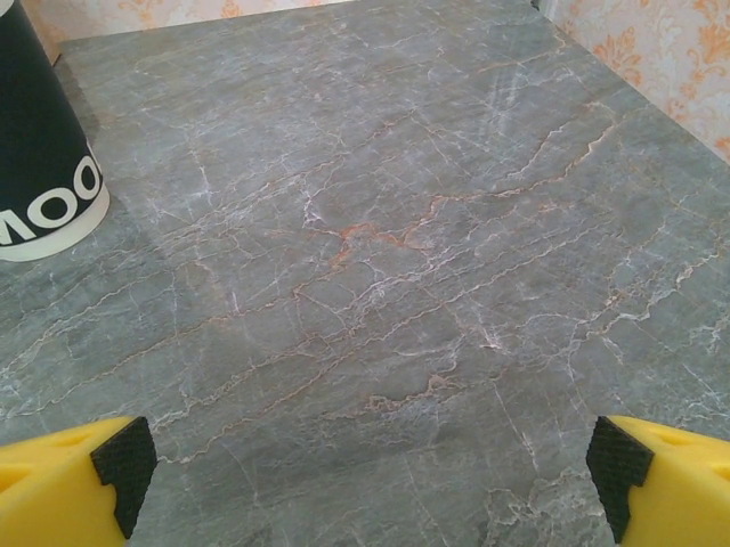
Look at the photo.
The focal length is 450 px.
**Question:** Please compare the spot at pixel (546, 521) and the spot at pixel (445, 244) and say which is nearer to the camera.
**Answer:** spot at pixel (546, 521)

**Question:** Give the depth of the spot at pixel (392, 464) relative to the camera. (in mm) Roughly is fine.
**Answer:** 147

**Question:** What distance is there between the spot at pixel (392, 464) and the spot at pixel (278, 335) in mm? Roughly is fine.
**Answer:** 66

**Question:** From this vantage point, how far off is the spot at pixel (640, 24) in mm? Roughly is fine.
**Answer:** 334

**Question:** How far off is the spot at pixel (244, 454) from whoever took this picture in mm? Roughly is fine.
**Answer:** 149

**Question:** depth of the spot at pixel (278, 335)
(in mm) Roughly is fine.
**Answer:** 177

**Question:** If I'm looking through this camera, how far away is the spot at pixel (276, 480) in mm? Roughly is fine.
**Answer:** 144

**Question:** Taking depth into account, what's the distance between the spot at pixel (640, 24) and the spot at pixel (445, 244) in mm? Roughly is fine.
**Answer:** 275

